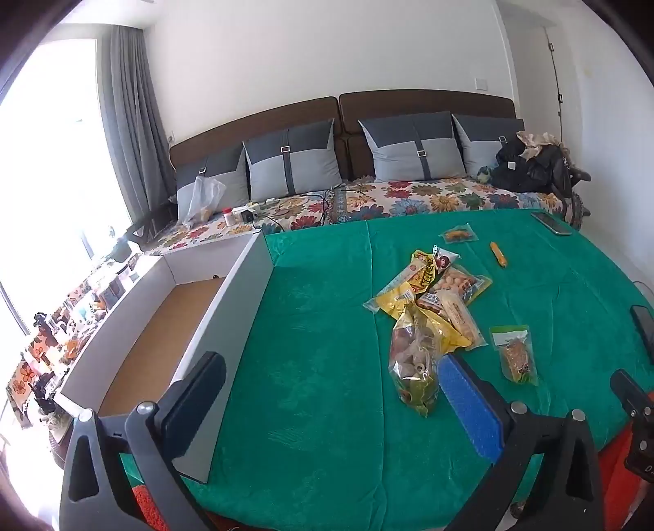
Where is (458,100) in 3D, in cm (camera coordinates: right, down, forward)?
(83.7, -117.6, 116.6)

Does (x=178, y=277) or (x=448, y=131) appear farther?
(x=448, y=131)

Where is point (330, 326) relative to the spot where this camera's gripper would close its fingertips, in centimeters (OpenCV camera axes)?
(0.1, 3.0, 22.6)

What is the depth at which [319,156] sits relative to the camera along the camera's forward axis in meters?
1.296

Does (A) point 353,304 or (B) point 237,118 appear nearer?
(A) point 353,304

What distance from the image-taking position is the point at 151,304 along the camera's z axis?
399 millimetres

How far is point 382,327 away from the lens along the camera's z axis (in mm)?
342

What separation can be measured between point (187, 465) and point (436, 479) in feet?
0.807

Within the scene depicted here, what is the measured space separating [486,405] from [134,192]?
2.060 meters

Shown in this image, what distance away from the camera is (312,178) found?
1.324m

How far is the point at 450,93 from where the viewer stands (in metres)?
1.152

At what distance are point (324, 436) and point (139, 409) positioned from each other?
22.4 cm

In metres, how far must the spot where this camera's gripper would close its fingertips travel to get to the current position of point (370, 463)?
0.173

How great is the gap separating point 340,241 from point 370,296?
177 millimetres

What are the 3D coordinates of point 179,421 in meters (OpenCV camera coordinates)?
(-0.051, 0.047, 0.064)

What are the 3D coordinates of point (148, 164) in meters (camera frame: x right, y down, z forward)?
(-1.328, -0.852, 1.342)

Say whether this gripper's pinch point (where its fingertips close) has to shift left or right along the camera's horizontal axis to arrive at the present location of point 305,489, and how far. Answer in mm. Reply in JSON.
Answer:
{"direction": "left", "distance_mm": 24}

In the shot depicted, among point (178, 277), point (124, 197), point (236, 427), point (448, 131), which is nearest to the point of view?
point (236, 427)

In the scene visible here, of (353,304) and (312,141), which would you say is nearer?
(353,304)

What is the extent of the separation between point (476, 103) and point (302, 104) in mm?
1154

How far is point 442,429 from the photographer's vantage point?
22.0 centimetres

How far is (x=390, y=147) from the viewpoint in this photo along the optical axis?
4.109 feet

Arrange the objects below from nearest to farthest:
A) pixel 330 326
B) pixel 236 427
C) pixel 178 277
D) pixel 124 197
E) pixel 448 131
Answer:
1. pixel 236 427
2. pixel 330 326
3. pixel 178 277
4. pixel 448 131
5. pixel 124 197

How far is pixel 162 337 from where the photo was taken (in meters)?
0.354

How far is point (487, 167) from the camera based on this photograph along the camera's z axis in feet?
3.770

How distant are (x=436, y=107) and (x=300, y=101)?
88.0 cm

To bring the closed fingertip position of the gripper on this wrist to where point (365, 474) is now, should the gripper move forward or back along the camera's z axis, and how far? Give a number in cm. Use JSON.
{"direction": "forward", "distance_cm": 6.5}
